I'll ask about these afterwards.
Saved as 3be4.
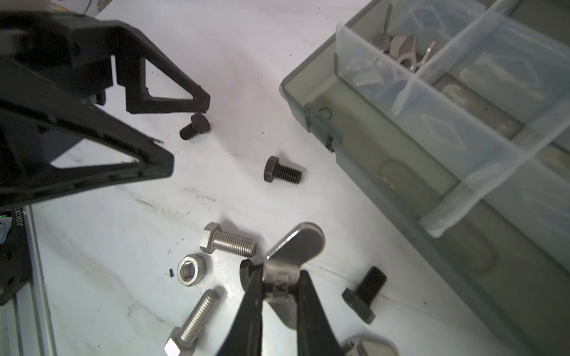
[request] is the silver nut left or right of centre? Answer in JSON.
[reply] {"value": "left"}
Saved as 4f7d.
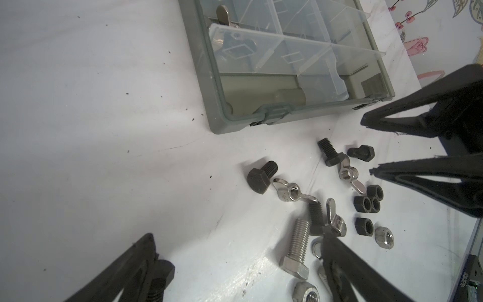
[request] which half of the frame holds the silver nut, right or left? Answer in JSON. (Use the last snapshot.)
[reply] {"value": "right"}
